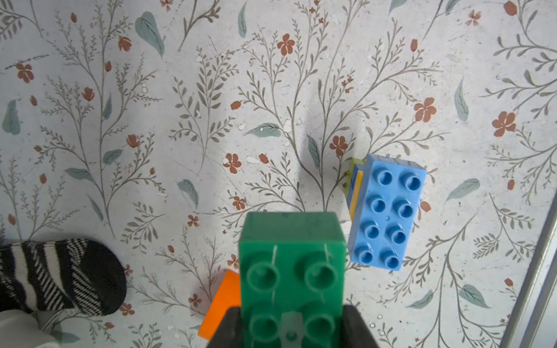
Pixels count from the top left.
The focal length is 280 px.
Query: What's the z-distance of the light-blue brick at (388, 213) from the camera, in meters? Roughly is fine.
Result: 0.16m
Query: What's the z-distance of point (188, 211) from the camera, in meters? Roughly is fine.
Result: 0.27m
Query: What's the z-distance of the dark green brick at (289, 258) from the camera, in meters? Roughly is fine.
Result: 0.07m
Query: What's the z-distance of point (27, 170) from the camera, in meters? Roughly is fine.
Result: 0.28m
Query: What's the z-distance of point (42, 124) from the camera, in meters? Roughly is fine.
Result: 0.27m
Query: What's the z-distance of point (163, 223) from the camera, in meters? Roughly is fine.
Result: 0.28m
